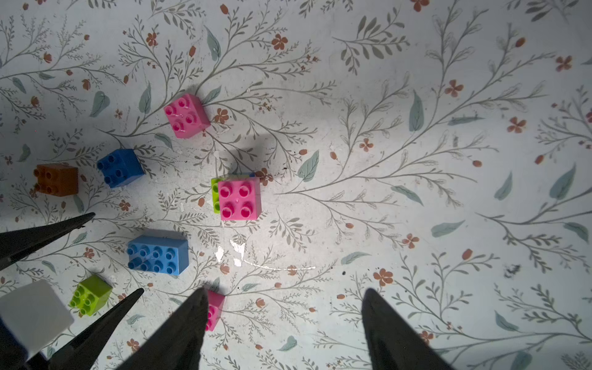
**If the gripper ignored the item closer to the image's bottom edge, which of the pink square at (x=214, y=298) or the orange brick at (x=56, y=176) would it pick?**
The orange brick

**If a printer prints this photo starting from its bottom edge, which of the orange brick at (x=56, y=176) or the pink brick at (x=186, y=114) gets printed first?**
The orange brick

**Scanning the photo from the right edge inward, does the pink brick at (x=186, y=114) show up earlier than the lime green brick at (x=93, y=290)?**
Yes

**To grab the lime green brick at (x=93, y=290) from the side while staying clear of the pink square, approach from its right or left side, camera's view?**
Left

